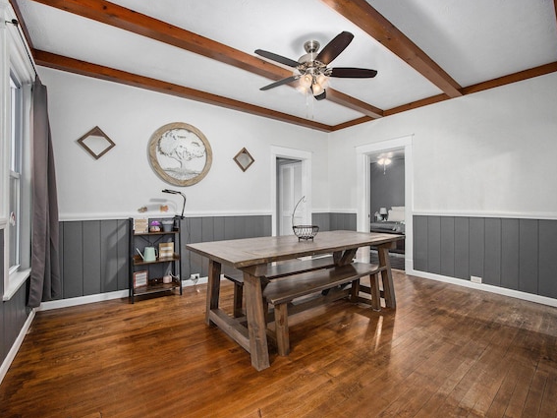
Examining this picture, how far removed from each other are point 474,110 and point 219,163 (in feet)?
11.2

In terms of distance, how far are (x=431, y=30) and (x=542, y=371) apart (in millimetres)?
2684

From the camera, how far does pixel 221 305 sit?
3016 mm

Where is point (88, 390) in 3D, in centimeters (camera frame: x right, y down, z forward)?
(-110, 105, 163)

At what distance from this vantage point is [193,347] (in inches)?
83.2

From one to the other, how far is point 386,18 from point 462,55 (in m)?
1.18

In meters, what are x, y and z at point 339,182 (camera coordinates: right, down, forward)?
(1.16, -0.51, 5.29)

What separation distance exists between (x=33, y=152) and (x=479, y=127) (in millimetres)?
4788

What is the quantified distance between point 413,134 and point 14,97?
4642 mm

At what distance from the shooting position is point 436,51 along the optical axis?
2.72 metres

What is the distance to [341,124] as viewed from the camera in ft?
16.9

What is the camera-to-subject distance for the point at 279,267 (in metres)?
2.72

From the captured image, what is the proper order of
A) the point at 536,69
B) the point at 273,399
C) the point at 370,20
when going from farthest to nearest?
the point at 536,69, the point at 370,20, the point at 273,399

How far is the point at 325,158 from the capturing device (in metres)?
5.46

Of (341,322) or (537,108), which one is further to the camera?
(537,108)

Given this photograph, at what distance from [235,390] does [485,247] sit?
3419 mm

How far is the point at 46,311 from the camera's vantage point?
2.80 m

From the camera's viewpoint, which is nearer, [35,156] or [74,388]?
[74,388]

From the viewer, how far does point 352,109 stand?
169 inches

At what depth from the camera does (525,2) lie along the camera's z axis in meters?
2.07

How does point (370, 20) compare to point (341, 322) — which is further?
point (341, 322)

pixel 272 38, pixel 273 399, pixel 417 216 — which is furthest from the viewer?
pixel 417 216

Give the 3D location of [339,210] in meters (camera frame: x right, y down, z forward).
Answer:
(1.16, 0.04, 5.31)
